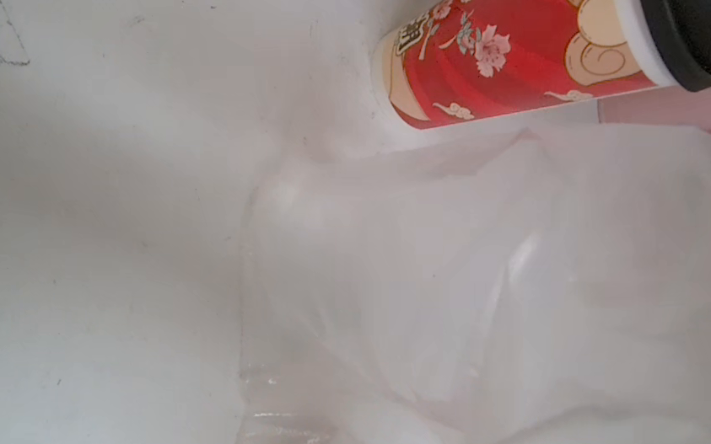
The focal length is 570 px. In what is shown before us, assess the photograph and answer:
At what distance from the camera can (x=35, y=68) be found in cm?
22.3

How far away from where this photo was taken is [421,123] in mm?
335

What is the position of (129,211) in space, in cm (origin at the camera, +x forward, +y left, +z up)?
(24.3, 9.7, 0.4)

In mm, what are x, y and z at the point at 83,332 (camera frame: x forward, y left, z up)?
(228, 109, -42)

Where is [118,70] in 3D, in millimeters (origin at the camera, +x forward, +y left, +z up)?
(243, 102, 61)

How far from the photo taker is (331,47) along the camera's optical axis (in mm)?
320

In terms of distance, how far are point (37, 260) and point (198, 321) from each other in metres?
0.071

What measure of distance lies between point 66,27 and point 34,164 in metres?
0.055

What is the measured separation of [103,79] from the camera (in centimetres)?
23.9

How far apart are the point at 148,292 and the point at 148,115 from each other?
73mm

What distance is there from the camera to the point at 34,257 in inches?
8.61

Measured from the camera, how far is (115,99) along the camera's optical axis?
0.793ft

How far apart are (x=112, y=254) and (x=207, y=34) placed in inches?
4.22

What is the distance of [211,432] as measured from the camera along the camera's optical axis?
260 mm

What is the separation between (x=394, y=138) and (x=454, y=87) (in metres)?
0.062

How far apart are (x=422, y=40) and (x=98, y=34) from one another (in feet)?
0.523

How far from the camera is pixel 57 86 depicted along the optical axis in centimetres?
22.8

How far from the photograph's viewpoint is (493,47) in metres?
0.266
